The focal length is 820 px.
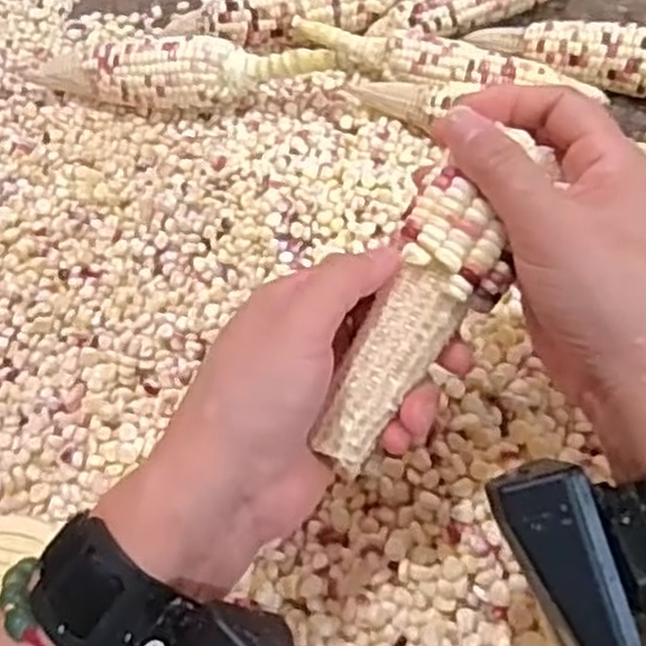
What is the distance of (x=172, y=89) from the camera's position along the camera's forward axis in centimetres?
55.1

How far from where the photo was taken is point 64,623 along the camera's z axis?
0.281 metres

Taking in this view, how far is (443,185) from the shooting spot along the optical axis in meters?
0.321

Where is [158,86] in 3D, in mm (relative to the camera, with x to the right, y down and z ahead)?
(-117, -168, 552)

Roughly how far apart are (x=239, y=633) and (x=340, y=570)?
0.515 ft

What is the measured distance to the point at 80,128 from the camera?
22.57 inches

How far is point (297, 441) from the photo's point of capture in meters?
0.303

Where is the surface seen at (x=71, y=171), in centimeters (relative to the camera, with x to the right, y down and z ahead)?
(-17.7, -10.8, 55.2)

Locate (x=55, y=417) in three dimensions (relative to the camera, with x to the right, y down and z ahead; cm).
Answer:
(-15.0, 5.0, 45.8)

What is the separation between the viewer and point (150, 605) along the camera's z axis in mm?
289

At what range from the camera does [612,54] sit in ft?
1.831

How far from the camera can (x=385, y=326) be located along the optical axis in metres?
0.324

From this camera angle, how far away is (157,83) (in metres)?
0.551
